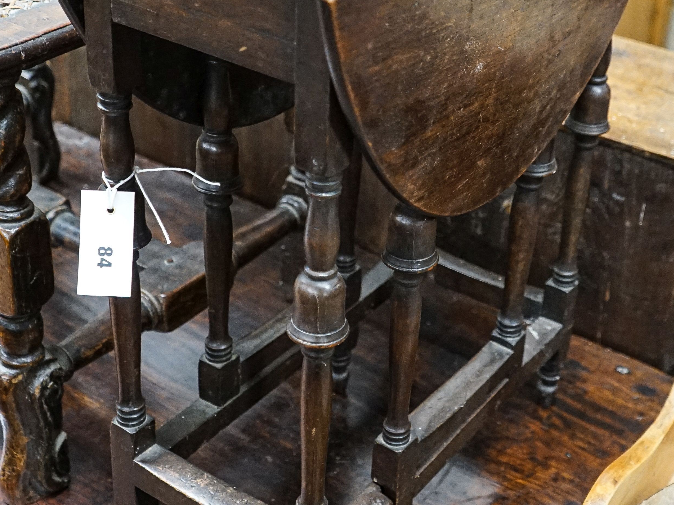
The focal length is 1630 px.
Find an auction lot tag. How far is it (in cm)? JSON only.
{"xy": [105, 243], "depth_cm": 118.7}
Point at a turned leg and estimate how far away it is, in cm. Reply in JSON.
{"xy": [316, 413], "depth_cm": 113.1}
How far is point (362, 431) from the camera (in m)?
1.462
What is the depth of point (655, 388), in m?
1.563
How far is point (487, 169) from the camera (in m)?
1.192
